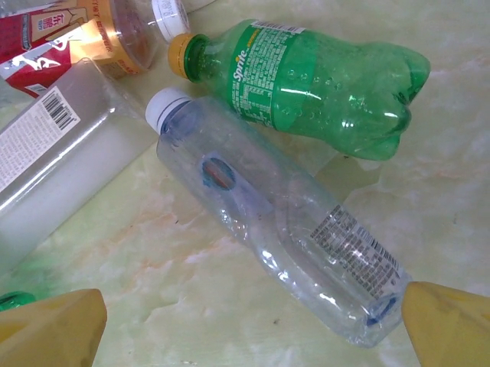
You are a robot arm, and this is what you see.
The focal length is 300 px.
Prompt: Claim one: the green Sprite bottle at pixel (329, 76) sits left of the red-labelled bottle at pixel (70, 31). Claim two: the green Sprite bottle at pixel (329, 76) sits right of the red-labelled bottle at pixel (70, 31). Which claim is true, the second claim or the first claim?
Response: the second claim

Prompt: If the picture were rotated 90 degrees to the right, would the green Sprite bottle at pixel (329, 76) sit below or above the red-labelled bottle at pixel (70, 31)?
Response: below

